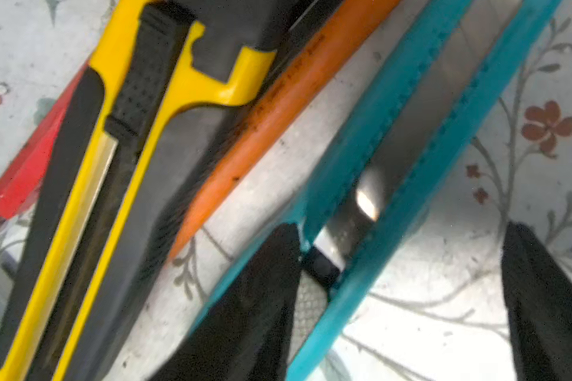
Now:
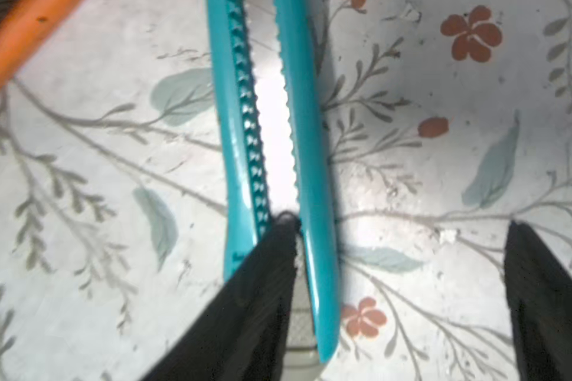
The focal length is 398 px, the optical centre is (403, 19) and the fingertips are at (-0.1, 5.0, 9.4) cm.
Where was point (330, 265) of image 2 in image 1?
out of view
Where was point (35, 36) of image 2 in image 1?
[225, 191]
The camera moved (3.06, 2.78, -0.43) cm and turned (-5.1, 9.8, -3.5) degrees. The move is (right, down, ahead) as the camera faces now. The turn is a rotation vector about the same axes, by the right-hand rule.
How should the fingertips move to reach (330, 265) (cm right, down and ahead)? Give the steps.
Same point in image 1: out of view, so can't triangulate
Depth by eye ≈ 12.1 cm
Right of the camera ≈ -2.2 cm
Down from the camera ≈ 7.0 cm
Offset = (right, down, depth) - fingertips = (-2.2, 7.0, 12.1) - (-0.1, 5.0, 9.4) = (-2.1, 2.0, 2.7) cm
Would the fingertips close on that exact spot? no
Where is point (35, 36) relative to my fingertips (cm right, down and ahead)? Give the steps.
Same point in image 1: (225, 191)
Lens distortion: small
Without the rotation = (225, 191) rotated by (5.1, -9.8, 3.5) degrees = (134, 151)
Parallax in y = 151 - 36 = 115 px
Pixels from centre = 151 - 19 = 132 px
Depth = (focal length · move down - pixels from centre · move ahead) / parallax = (398 · 2.78 - 132 · (-0.43)) / 115 = (1106.44 - (-56.76)) / 115 = 1163.2 / 115 = 10.1 cm
Right of the camera = (x - centre x) · depth / focal length = (35 - 403) · 10.1 / 398 = -9.3 cm
Down from the camera = (y - centre y) · depth / focal length = (36 - 19) · 10.1 / 398 = 0.4 cm
Offset = (right, down, depth) - fingertips = (-9.3, 0.4, 10.1) - (-0.1, 5.0, 9.4) = (-9.2, -4.6, 0.7) cm
Would the fingertips close on that exact spot? no
